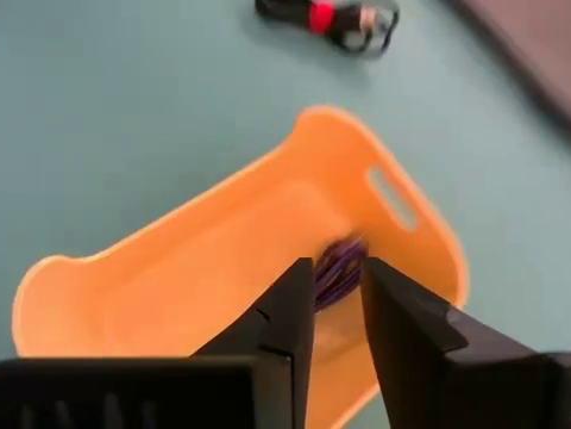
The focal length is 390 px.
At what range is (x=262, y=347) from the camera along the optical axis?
0.201ft

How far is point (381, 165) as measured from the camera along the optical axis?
0.747 feet

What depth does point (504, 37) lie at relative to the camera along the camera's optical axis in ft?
1.225

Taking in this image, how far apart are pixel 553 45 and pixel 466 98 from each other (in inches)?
4.77

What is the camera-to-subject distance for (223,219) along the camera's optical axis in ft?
0.894

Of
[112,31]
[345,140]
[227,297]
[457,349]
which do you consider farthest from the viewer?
[112,31]

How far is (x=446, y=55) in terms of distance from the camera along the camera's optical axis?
14.23 inches

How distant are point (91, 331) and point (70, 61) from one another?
20.0cm

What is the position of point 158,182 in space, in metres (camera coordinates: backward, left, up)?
(-0.283, 0.090, 0.023)

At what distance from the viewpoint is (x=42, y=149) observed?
0.901 feet

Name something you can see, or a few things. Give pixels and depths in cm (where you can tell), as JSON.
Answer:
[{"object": "purple cable", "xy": [343, 262]}, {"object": "tray", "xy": [205, 274], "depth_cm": 26.5}]

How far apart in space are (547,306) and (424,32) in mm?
273

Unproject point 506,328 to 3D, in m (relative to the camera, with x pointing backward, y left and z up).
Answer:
(-0.300, -0.178, -0.092)

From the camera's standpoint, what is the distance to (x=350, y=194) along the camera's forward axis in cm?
26.5

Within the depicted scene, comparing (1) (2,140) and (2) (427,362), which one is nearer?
(2) (427,362)

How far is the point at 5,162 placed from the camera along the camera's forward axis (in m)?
0.268

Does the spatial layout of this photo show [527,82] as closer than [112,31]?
No

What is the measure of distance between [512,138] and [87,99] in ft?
1.192
